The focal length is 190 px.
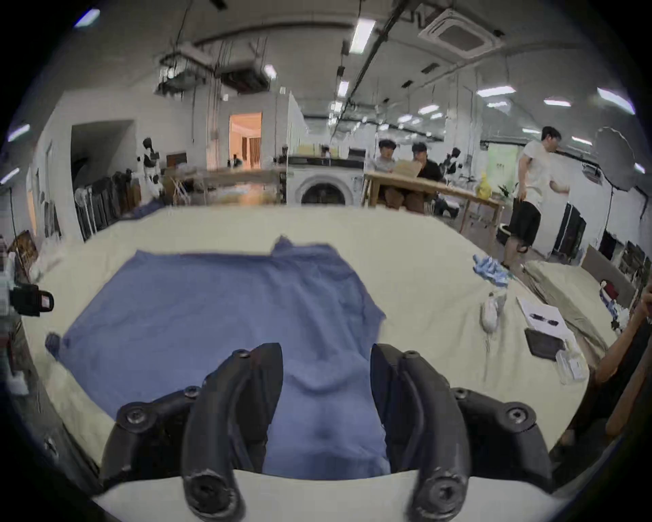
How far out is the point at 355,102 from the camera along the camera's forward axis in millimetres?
5887

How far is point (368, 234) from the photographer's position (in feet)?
2.206

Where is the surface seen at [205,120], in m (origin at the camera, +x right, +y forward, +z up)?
(-3.557, 3.977, 4.173)

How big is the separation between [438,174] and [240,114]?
600.5 cm

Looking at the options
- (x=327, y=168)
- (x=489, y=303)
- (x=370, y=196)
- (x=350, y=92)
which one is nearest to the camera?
(x=489, y=303)

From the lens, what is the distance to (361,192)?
4.674 feet

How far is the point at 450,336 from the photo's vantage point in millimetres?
274

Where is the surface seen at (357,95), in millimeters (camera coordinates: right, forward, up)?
(1249, 5709, 6500)

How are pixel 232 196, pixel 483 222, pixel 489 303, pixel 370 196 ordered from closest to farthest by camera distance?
pixel 489 303 → pixel 370 196 → pixel 232 196 → pixel 483 222

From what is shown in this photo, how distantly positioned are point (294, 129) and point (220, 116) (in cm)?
268.6

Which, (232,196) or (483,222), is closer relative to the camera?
(232,196)

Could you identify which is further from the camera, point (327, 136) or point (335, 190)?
point (327, 136)

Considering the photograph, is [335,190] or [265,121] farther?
[265,121]

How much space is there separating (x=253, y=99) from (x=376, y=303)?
6.934m

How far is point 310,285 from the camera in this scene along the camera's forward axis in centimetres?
37.4

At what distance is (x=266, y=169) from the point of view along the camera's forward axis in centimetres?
137.3

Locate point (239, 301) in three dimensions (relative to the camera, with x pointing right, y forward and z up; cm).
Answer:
(-15.7, 32.4, -7.3)

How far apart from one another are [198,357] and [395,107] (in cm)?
900.7

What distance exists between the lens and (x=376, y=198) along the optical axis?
1494 millimetres

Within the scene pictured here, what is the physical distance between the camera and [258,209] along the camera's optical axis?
3.027 ft

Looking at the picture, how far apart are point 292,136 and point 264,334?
23.778 ft

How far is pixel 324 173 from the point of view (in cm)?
132.9

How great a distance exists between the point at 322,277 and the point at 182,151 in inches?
257.22
